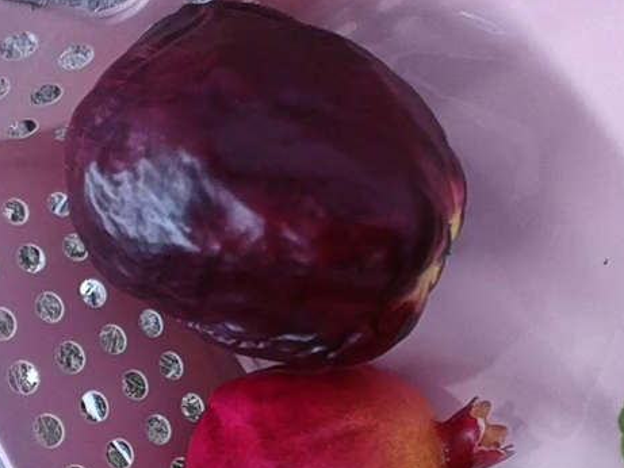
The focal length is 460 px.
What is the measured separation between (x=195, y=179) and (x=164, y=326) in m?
0.087

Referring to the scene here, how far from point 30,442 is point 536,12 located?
0.164 meters

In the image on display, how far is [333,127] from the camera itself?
0.068 meters

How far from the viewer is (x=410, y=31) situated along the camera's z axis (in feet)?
0.366

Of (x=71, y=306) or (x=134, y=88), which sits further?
(x=71, y=306)

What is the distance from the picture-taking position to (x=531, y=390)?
11.0cm

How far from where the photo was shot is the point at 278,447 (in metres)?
0.082

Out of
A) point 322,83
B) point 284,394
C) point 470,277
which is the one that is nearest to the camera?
point 322,83

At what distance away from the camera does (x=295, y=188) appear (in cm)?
6.6

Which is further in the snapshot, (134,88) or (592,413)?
(592,413)

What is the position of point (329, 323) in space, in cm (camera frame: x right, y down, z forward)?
(0.3, 1.4, 7.3)

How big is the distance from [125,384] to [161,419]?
0.050 ft

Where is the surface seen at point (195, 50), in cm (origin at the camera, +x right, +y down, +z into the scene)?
(-2.0, -3.2, 7.5)

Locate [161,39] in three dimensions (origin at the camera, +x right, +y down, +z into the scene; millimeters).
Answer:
(-28, -37, 79)

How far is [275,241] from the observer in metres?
0.067

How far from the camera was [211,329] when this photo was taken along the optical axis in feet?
0.271

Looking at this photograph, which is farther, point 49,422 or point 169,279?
point 49,422

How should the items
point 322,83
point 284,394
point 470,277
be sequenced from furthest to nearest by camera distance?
point 470,277
point 284,394
point 322,83

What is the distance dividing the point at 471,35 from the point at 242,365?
0.121m

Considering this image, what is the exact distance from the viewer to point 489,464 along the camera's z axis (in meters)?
0.094

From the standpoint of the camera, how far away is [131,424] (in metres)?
0.116

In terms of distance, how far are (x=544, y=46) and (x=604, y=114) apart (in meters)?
0.022
